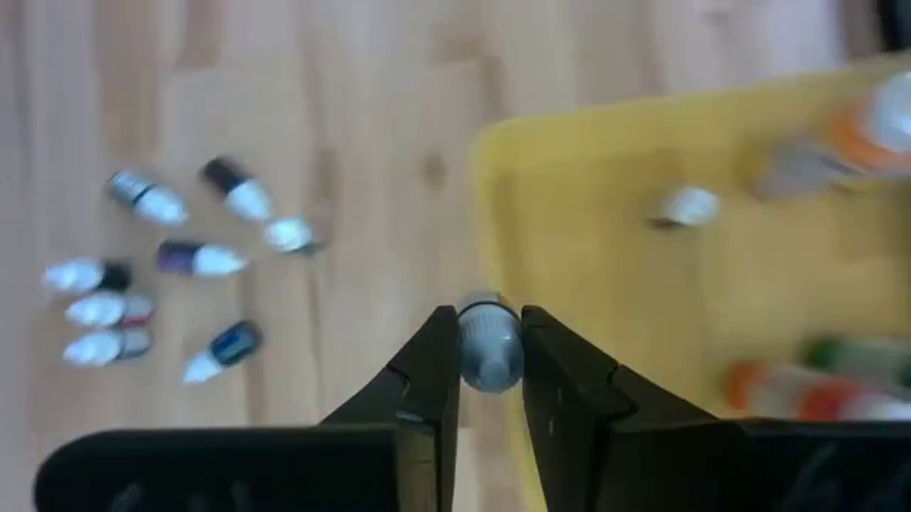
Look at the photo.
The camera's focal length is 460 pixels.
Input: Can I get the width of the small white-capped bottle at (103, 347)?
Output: 0.7 inches
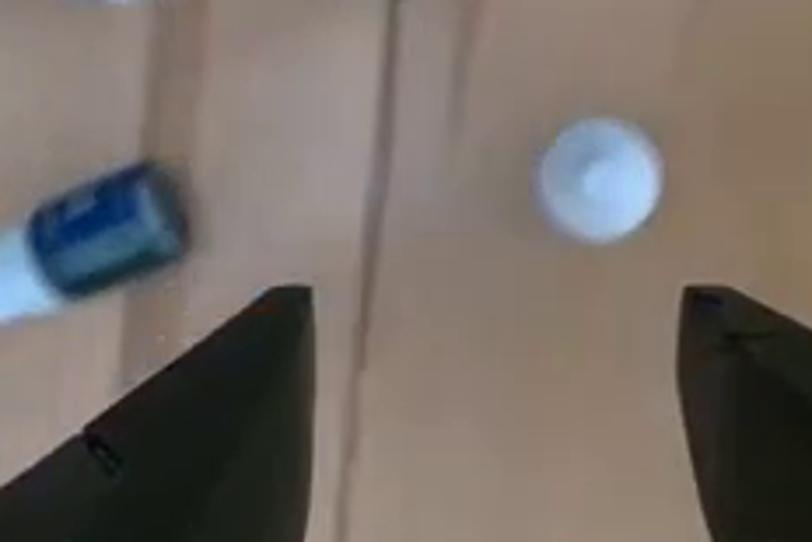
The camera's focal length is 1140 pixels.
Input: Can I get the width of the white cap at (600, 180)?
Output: 0.7 inches
